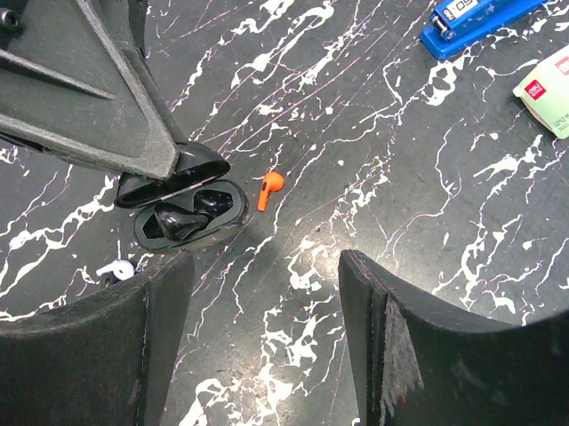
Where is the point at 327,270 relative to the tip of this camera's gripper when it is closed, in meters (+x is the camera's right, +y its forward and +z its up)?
(0.041, 0.126, -0.026)

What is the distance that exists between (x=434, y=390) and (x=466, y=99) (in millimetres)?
290

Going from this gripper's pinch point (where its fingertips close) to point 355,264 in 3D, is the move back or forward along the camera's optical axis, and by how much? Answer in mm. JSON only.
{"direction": "back", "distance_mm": 28}

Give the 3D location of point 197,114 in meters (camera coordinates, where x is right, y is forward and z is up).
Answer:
(-0.079, 0.316, 0.093)

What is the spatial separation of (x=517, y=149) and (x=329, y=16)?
202 mm

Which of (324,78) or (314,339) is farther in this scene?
(324,78)

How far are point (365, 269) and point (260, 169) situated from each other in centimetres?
19.8

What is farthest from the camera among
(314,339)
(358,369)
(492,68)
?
(492,68)

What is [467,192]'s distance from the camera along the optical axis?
0.276 m

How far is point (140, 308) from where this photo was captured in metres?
0.089

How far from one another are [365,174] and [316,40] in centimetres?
13.6

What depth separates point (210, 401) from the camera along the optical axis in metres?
0.266

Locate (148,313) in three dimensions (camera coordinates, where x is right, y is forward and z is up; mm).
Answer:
(-37, 95, -26)

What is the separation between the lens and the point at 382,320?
9.0cm

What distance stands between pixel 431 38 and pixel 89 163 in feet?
0.935

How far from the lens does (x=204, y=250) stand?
29.0cm

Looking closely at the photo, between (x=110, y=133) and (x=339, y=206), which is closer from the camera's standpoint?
(x=110, y=133)

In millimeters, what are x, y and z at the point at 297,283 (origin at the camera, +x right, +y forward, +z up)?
(10, 276, -53)

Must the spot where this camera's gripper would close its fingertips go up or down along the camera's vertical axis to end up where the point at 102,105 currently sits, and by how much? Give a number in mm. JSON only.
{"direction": "up", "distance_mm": 58}

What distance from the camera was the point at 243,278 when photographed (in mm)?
282

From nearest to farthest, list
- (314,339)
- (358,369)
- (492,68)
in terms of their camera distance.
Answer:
(358,369) → (314,339) → (492,68)

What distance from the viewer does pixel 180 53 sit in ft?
1.089

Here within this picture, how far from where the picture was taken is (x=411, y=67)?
30.2cm

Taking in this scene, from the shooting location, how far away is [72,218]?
1.015 feet

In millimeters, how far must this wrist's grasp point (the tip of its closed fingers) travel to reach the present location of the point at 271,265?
134

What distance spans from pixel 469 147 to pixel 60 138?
282 millimetres
